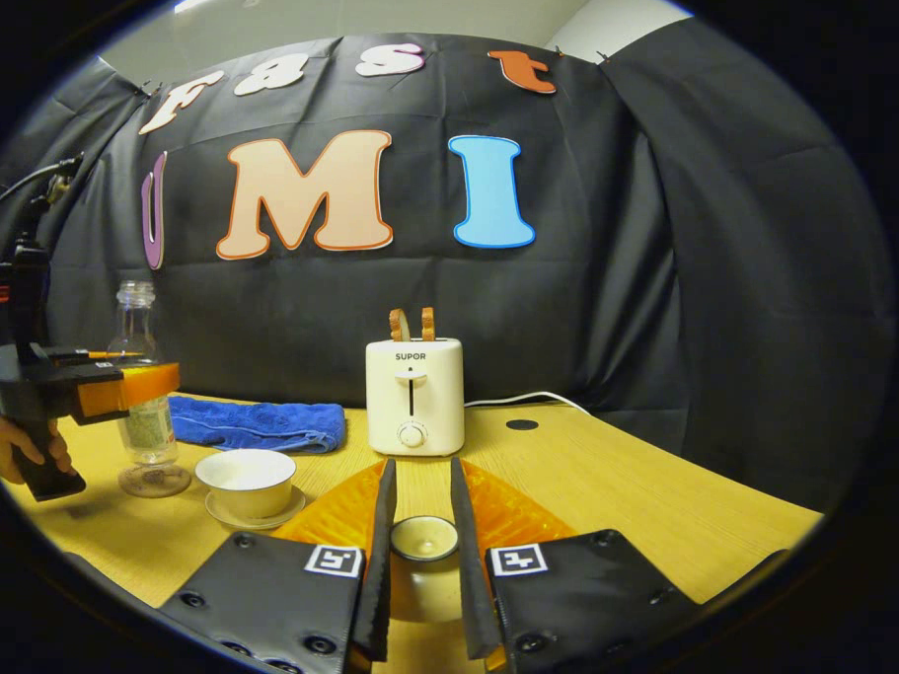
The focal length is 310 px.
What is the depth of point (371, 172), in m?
0.591
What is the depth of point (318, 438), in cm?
38.8
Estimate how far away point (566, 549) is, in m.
0.058
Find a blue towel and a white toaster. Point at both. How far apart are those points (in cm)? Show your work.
Blue towel: pixel (265, 425), depth ≈ 42.4 cm
White toaster: pixel (414, 396), depth ≈ 38.7 cm
Difference across the image ≈ 24.7 cm
Depth difference = 42.4 − 38.7 = 3.7 cm
Distance = √(difference across the image² + depth difference²) = √(24.7² + 3.7²) = 25.0 cm
